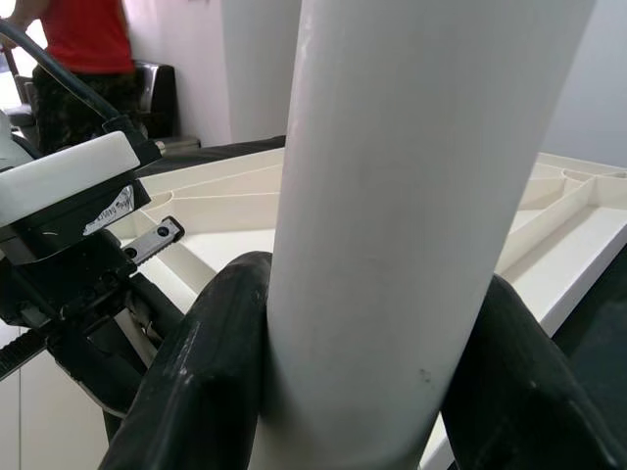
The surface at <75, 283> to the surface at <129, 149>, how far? It's about 63mm.
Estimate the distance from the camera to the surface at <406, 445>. The surface at <406, 445> sits about 66mm away.
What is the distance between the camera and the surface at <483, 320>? It's about 64mm away.
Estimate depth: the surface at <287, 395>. Its depth is about 64mm.
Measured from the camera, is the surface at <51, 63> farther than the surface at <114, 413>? nope
